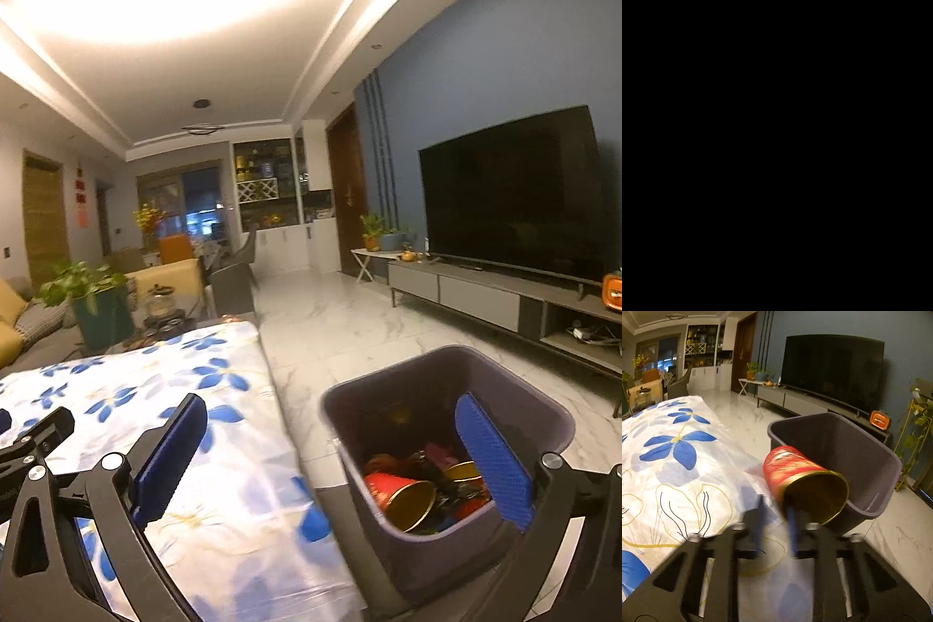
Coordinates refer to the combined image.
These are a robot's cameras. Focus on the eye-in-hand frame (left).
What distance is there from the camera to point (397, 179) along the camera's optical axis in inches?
105.71

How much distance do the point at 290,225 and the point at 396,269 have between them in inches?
123.53

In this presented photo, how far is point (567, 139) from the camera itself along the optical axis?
33.57 inches

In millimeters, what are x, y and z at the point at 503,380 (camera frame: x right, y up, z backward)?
(238, -86, -321)

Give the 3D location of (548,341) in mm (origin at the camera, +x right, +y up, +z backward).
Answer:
(1029, -129, -1036)

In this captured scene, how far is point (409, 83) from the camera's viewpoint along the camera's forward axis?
2.042 metres

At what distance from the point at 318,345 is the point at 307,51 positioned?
9.612 feet

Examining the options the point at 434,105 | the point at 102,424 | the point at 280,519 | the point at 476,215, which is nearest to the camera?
the point at 280,519

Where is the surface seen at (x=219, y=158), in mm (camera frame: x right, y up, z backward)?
(-1595, 2589, -4613)

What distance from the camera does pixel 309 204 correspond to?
475.9 centimetres

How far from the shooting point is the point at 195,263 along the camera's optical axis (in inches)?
88.13

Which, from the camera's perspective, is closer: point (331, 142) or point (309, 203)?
point (331, 142)

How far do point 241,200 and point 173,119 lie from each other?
1.862 m

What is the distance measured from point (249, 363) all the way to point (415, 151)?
2.543 m

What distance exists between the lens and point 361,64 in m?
2.389

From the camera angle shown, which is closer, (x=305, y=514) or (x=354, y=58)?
(x=305, y=514)

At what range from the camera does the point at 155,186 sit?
451.8 cm

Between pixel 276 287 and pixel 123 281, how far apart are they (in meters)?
3.376

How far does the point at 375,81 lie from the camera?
2.536m

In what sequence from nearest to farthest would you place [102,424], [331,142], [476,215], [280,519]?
[280,519] → [102,424] → [476,215] → [331,142]

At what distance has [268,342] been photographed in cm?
214.2

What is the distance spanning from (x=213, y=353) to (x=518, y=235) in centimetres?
162.9

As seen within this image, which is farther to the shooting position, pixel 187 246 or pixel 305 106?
pixel 305 106
